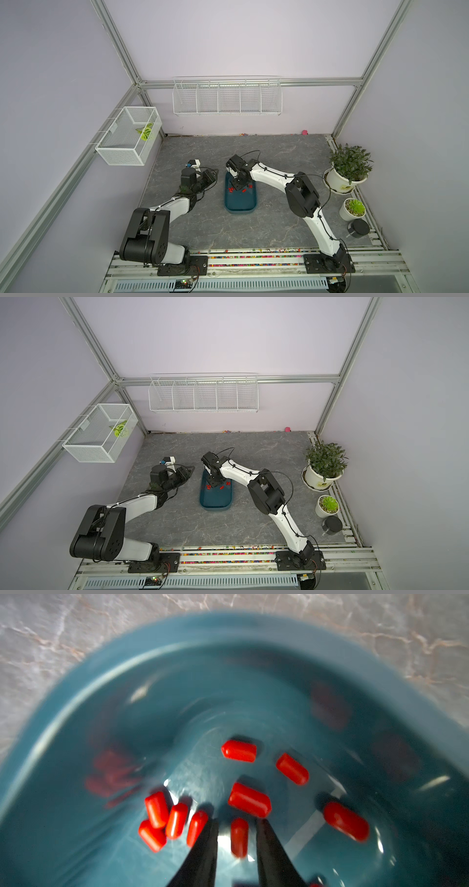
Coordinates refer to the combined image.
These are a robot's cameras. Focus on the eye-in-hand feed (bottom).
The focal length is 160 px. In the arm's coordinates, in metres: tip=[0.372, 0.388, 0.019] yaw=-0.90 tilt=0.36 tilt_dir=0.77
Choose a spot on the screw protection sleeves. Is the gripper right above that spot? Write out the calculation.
Screw protection sleeves: at (250, 799)
Where the gripper would land: (235, 831)
Offset right in the image ≈ 0.009 m
Offset up in the image ≈ 0.019 m
Image right, in the arm's axes = (cos(yaw), sin(yaw)) = (cos(-0.90), sin(-0.90)) = (0.622, -0.783)
Image up, in the arm's axes = (-sin(yaw), cos(yaw)) = (0.783, 0.622)
Move = offset right × image right + offset up × image up = 0.009 × (0.622, -0.783) + 0.019 × (0.783, 0.622) = (0.020, 0.005) m
Goal = tip + move = (0.372, 0.388) + (0.020, 0.005) = (0.392, 0.393) m
Length of the move = √(0.020² + 0.005²) = 0.021 m
Lined up (within 0.02 m)? 0.021 ≥ 0.02, so no
